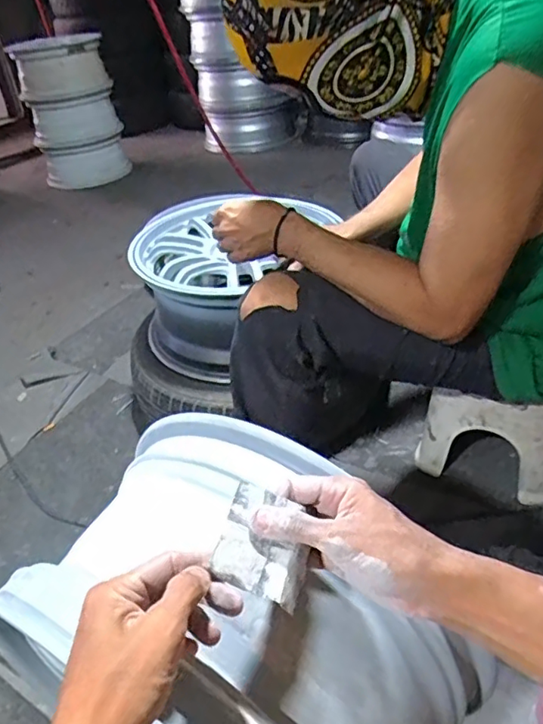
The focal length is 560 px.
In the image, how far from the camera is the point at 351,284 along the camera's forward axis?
68.5 cm

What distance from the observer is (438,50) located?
0.590 meters

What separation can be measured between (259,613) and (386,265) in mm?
424

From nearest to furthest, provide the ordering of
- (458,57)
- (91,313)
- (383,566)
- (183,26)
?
(383,566)
(458,57)
(91,313)
(183,26)

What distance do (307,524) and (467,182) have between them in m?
0.394

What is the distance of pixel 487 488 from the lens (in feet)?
3.400

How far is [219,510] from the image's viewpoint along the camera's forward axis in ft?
1.559

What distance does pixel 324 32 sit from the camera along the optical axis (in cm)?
57.2

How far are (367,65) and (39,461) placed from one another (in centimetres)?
94.3

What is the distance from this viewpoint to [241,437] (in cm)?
51.1

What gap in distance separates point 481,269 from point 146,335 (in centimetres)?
68.4

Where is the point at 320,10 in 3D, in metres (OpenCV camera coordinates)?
(0.049, -0.352, 0.558)

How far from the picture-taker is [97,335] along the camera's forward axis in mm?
1515

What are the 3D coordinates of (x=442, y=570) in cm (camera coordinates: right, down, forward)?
(10.7, 13.0, 35.0)

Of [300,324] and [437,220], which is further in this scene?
[300,324]

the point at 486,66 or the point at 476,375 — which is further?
the point at 476,375

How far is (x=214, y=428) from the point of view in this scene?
0.530 meters

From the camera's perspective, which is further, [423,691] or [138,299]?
[138,299]

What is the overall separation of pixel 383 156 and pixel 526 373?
19.24 inches

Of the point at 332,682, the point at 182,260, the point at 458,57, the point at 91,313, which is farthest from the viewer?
the point at 91,313

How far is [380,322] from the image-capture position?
71.8 centimetres

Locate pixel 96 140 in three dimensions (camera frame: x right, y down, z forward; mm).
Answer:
(-719, -909, 2295)

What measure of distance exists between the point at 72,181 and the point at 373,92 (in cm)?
214.2
